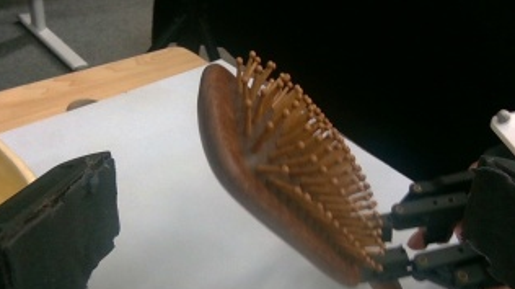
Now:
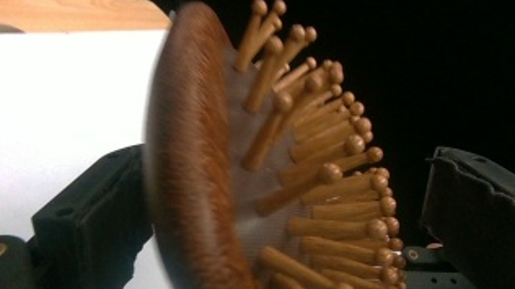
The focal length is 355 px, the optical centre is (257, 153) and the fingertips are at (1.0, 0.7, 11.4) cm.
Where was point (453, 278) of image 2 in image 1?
[451, 198]
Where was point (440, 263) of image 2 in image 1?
[440, 189]
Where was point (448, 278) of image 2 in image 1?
[447, 198]
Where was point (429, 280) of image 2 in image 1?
[431, 202]
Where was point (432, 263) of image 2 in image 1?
[433, 191]
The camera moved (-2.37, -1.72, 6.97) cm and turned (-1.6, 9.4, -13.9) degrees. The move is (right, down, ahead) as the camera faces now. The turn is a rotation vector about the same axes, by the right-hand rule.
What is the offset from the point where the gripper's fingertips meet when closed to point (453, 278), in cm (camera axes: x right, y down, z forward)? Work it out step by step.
In image 1: (451, 198)
Lens distortion: small
With the camera's turn undone = (451, 198) rotated by (1.6, -9.4, 13.9) degrees = (367, 221)
Parallax in x = 367 − 453 = -86 px
Pixels from centre = 367 − 257 = 110 px
Depth = (focal length × move right − pixels from centre × move ahead) / parallax = (355 × (-2.37) − 110 × 6.97) / (-86) = (-841.35 − 766.7) / (-86) = -1608.05 / (-86) = 18.7 cm
Right of the camera ≈ 10.5 cm
Down from the camera ≈ 6.6 cm
Offset = (right, down, depth) − fingertips = (10.5, 6.6, 18.7) − (1.0, 0.7, 11.4) = (9.5, 5.9, 7.3) cm
Between the fingers? no
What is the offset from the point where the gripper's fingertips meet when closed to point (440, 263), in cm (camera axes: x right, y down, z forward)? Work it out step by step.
In image 1: (440, 189)
Lens distortion: small
With the camera's turn undone = (440, 189) rotated by (1.6, -9.4, 13.9) degrees = (360, 210)
Parallax in x = 360 − 440 = -80 px
Pixels from centre = 360 − 257 = 103 px
Depth = (focal length × move right − pixels from centre × move ahead) / parallax = (355 × (-2.37) − 103 × 6.97) / (-80) = (-841.35 − 717.91) / (-80) = -1559.26 / (-80) = 19.5 cm
Right of the camera ≈ 10.2 cm
Down from the camera ≈ 6.1 cm
Offset = (right, down, depth) − fingertips = (10.2, 6.1, 19.5) − (1.0, 0.7, 11.4) = (9.2, 5.4, 8.1) cm
Between the fingers? no
